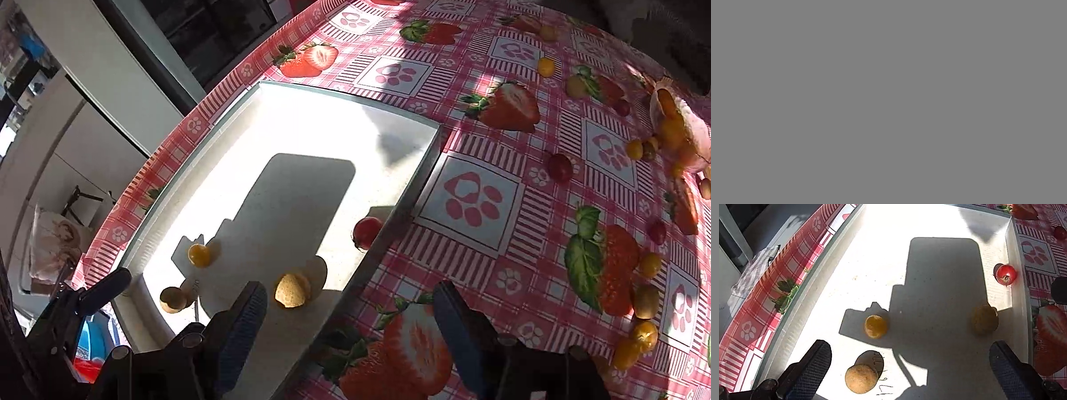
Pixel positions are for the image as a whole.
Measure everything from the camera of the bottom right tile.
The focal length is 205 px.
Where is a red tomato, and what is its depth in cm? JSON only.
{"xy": [1006, 274], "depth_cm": 19.4}
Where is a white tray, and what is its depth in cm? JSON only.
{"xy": [1013, 243], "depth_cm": 22.1}
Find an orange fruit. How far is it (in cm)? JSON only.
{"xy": [876, 326], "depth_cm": 16.8}
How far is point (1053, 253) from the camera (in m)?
0.243
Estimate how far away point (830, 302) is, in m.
0.198
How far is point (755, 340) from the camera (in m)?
0.151
